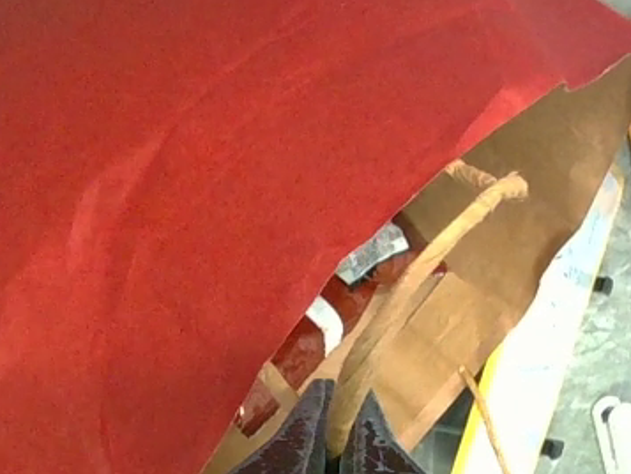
1. Distance between pixel (x=575, y=425) and pixel (x=48, y=289) please
(A) 1013mm (B) 539mm
B
2. Distance of pixel (x=425, y=409) relative to pixel (x=117, y=121)?
(A) 118mm (B) 57mm (C) 246mm
C
3. Could you check which is nearer to the camera, pixel (x=425, y=409) or pixel (x=48, y=289)?
(A) pixel (x=48, y=289) (B) pixel (x=425, y=409)
A
4. Taking 300mm as the threshold, is pixel (x=117, y=121) beyond it from the camera?
(A) Yes (B) No
B
5. Check whether the distance from the camera to pixel (x=349, y=198) exceeds 300mm.
(A) No (B) Yes
A
6. i need the depth for pixel (x=575, y=425)
(A) 2105mm (B) 1132mm (C) 3914mm (D) 609mm
D
